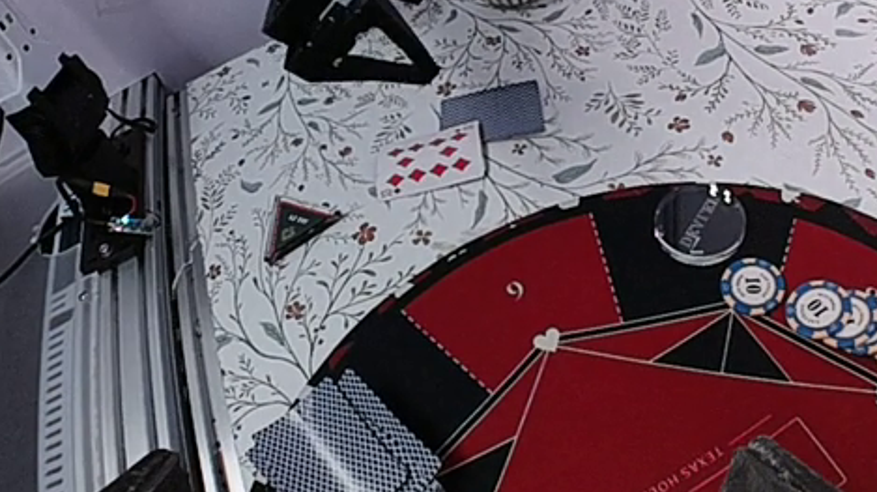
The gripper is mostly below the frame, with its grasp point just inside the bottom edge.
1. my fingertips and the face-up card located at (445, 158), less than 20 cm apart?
no
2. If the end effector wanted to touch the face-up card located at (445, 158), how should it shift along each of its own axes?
0.4 cm to the left; 11.9 cm down; 38.7 cm forward
